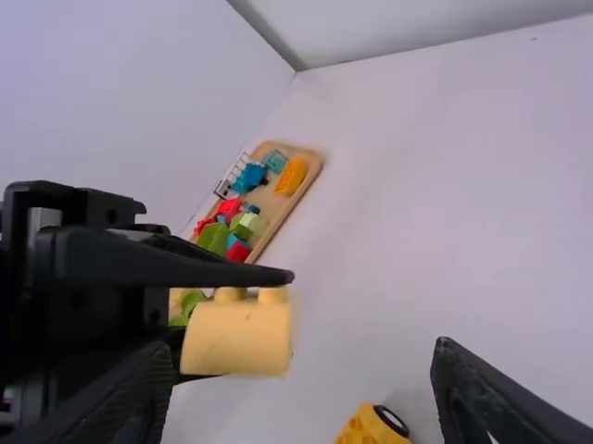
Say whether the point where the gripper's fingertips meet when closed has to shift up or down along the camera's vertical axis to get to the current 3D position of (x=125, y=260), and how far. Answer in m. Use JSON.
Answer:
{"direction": "up", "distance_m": 0.023}

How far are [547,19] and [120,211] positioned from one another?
1.542 ft

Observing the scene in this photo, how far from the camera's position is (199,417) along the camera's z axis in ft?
1.41

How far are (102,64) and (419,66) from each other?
56.9 centimetres

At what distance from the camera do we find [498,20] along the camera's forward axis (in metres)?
0.43

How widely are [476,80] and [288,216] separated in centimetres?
28.8

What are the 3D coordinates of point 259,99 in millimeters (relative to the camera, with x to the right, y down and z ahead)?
(-86, -291, 830)

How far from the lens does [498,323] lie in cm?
24.7

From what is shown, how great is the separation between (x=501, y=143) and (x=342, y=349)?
0.23 metres

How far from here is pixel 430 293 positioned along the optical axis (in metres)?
0.30

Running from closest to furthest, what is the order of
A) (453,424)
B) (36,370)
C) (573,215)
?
(453,424) → (36,370) → (573,215)

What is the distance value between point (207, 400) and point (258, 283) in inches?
14.72

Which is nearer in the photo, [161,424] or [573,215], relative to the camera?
[161,424]

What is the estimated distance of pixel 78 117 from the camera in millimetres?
676

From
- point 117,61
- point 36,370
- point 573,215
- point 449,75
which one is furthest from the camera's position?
point 117,61

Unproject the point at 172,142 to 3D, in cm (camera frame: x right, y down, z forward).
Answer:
(-26.4, -17.7, 76.8)

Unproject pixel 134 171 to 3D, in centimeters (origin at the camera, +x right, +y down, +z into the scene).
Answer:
(-33.5, -11.3, 74.6)

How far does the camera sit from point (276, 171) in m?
0.62

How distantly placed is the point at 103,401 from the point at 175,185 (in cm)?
77.5

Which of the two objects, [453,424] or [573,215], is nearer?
[453,424]

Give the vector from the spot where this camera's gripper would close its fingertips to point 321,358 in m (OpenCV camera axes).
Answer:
(0.021, 0.090, 0.249)

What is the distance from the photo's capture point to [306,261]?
44.2cm

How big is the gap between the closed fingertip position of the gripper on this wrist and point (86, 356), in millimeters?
76

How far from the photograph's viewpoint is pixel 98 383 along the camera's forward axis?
6.9cm

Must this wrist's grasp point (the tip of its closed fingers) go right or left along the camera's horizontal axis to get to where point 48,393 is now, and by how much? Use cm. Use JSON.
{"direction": "left", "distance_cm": 8.2}

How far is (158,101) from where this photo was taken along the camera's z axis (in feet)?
2.41

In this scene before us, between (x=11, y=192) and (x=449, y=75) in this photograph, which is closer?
(x=11, y=192)
